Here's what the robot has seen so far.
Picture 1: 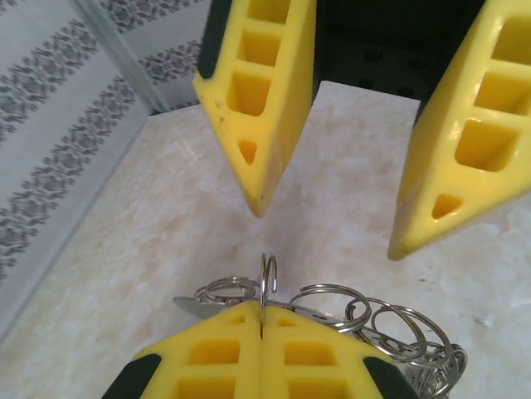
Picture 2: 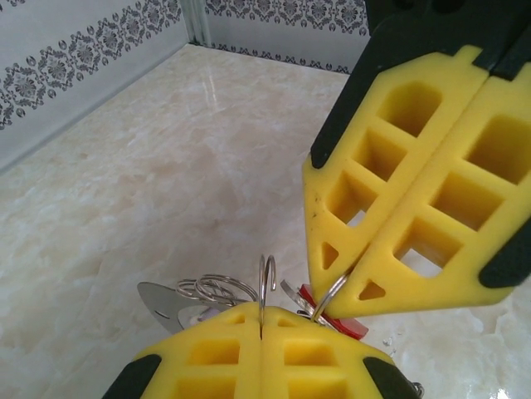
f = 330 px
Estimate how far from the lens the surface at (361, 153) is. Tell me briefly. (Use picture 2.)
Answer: Maybe 78 millimetres.
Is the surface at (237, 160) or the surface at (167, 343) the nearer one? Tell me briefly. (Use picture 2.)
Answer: the surface at (167, 343)
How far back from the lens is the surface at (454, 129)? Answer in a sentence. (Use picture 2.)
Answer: The camera is 64 millimetres from the surface at (454, 129).
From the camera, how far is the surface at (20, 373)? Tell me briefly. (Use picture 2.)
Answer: 295 millimetres, roughly.
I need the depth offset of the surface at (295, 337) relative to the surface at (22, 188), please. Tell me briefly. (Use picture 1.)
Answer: About -478 millimetres.
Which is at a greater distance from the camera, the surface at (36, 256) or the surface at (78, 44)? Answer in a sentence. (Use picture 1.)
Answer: It's the surface at (78, 44).
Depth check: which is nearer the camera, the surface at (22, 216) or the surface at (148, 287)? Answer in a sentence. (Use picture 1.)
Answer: I'd say the surface at (148, 287).
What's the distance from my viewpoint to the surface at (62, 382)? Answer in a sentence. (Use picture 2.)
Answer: I'd say 287 millimetres.
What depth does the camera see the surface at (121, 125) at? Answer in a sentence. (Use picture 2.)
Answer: It's 538 millimetres away.
